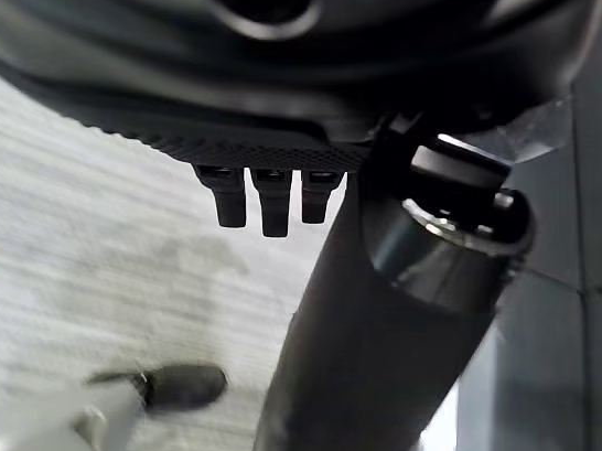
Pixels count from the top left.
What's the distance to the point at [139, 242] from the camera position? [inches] 23.5
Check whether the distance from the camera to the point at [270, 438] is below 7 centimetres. nope
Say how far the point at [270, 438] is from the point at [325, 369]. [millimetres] 34
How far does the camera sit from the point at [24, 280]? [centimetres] 53.4
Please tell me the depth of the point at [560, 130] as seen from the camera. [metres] 0.060
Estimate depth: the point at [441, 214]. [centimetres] 6.0
